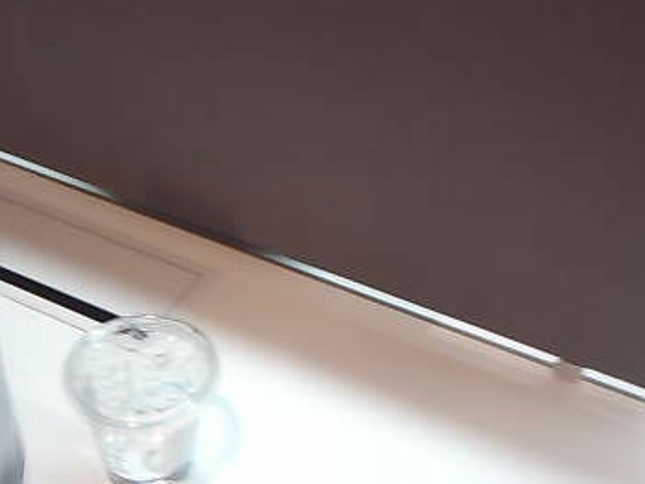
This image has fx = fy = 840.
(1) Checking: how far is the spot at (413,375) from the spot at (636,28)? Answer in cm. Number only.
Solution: 31.2
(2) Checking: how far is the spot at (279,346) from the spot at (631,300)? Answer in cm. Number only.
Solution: 27.2
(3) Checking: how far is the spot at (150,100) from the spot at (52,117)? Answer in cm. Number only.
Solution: 12.8
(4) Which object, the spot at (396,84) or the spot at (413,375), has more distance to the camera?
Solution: spot at (413,375)
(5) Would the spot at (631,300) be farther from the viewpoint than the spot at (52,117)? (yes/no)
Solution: no
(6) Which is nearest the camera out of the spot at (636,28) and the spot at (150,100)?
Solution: spot at (636,28)
